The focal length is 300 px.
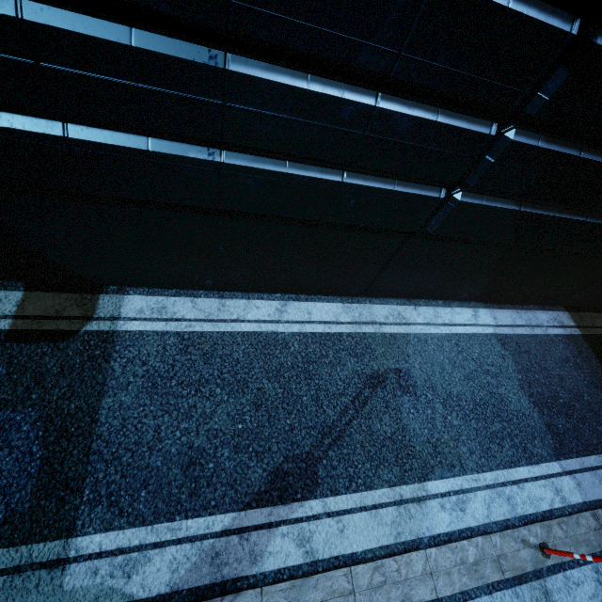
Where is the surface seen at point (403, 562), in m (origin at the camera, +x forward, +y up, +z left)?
(4.42, -3.83, -1.51)

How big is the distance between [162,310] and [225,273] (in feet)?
4.38

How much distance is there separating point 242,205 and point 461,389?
5674 mm

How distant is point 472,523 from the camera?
500 cm

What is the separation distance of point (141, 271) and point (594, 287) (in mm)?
10764

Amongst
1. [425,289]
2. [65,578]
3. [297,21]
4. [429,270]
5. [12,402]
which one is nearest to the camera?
[297,21]

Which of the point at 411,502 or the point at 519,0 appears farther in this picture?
the point at 411,502

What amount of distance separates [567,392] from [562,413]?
66 cm

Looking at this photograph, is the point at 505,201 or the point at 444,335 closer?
the point at 505,201

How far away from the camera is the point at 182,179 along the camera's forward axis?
3547 millimetres

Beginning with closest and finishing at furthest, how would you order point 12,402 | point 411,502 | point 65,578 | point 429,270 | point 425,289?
point 65,578
point 12,402
point 411,502
point 429,270
point 425,289

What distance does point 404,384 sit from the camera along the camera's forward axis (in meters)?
6.02

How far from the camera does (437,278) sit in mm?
6570

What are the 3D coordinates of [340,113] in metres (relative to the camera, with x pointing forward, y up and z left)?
(3.12, 1.94, -0.41)

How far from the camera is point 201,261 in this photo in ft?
16.9

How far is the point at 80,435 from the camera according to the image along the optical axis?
423cm

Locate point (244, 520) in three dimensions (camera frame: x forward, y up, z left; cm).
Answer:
(420, -307, 79)

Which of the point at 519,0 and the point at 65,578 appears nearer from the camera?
the point at 519,0

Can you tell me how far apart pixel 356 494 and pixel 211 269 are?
442 cm

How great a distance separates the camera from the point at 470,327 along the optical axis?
24.0 feet

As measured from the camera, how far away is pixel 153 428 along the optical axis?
4.50m

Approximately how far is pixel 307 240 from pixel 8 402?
490 centimetres

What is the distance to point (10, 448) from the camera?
3961mm
